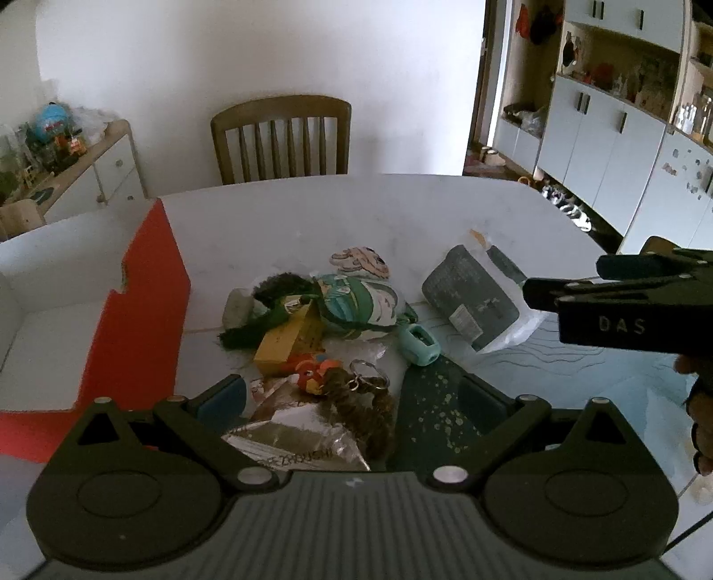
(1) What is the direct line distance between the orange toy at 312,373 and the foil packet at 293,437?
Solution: I get 42mm.
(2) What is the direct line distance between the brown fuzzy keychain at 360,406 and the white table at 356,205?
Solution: I get 326mm.
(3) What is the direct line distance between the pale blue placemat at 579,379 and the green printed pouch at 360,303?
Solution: I get 219mm.
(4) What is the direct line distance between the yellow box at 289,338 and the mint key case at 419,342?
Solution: I get 101mm.
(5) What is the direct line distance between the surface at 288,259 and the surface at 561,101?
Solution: I get 2451mm.
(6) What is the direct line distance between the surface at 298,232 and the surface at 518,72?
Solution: I get 2985mm.
